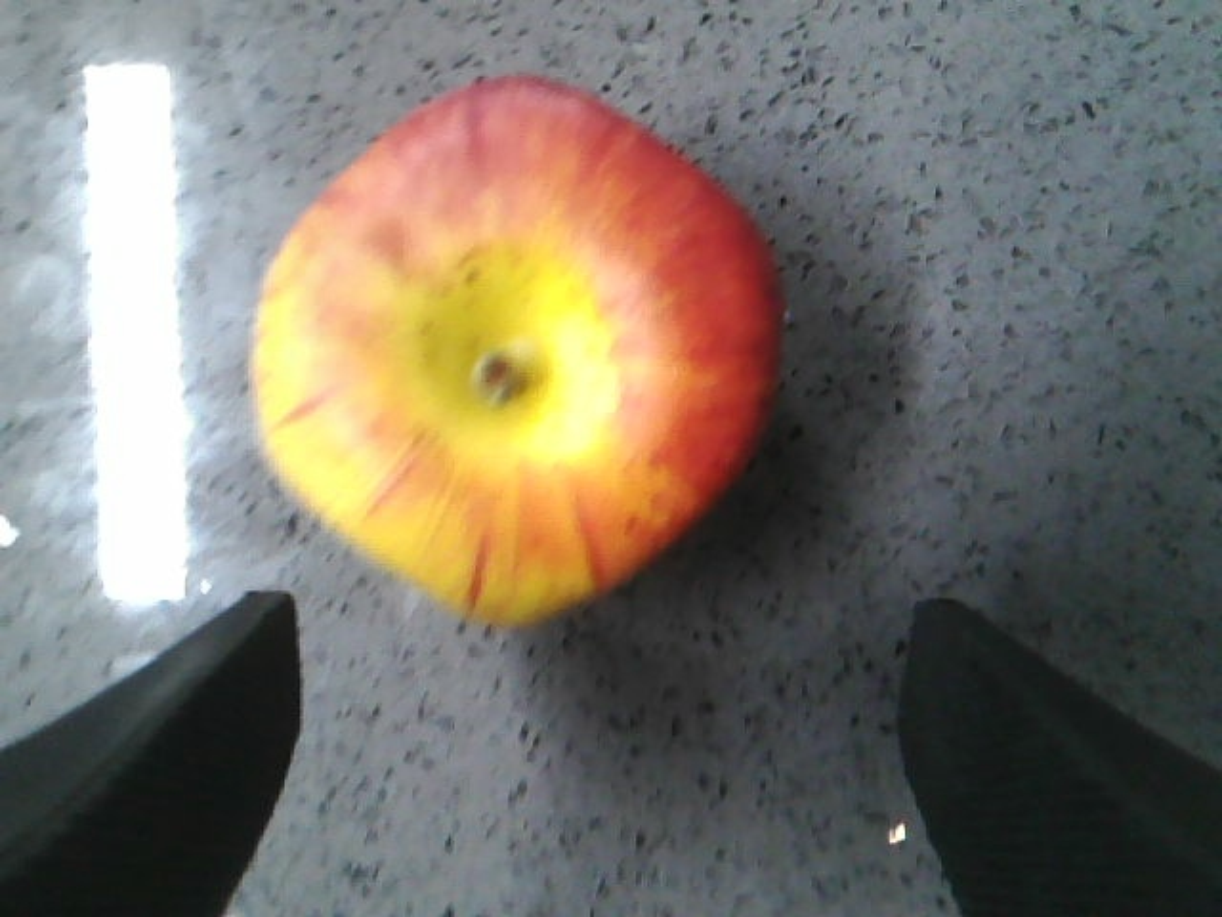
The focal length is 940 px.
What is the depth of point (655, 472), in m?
0.122
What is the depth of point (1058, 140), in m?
0.180
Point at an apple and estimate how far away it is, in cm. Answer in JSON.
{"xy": [520, 323], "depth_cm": 12.3}
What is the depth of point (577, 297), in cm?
12.1
